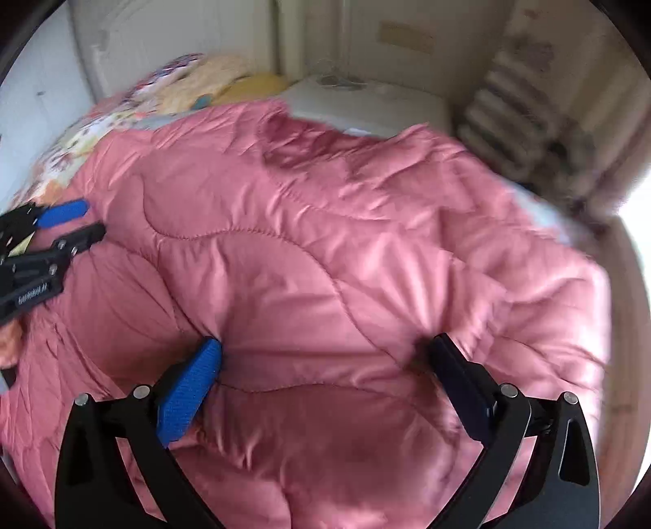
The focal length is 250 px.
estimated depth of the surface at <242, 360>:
10.0 centimetres
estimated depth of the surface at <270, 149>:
19.9 centimetres
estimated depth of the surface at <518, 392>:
5.8 centimetres
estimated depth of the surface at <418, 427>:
8.4 centimetres
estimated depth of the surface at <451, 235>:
14.4 centimetres
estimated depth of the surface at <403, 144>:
18.5 centimetres
